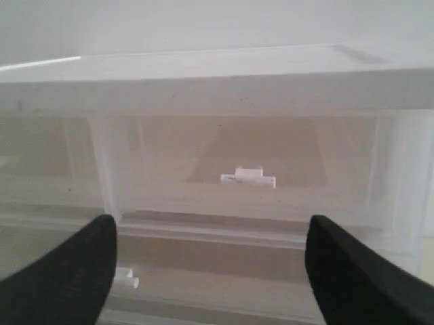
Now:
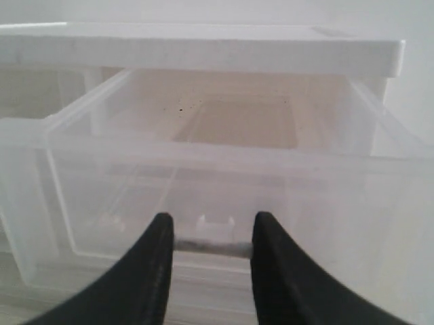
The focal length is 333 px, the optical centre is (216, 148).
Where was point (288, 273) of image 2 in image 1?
on the gripper
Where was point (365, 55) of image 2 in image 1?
[405, 87]
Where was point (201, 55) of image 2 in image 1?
[213, 95]
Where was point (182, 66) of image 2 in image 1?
[192, 106]
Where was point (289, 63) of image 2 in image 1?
[314, 99]
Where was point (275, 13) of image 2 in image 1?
[291, 32]
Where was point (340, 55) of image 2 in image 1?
[375, 87]
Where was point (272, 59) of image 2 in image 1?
[294, 96]
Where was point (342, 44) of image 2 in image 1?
[376, 75]
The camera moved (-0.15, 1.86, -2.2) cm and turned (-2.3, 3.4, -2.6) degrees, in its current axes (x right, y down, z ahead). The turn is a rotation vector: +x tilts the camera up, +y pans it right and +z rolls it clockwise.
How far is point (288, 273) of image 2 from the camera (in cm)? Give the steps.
Same point in image 1: it moves with the camera, so can't triangulate
Estimated depth ≈ 8.0 cm
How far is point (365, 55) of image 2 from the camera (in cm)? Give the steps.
Same point in image 1: (405, 87)
Lens distortion: small
Without the rotation = (405, 87) rotated by (2.3, -3.4, 2.6) degrees = (384, 83)
Parallax in y = 83 − 55 = 28 px
Pixels from centre = 83 − 148 = -65 px
Depth = (focal length × move down − pixels from centre × move ahead) / parallax = (333 × 1.86 − (-65) × (-2.2)) / 28 = (619.38 − 143) / 28 = 476.38 / 28 = 17.0 cm
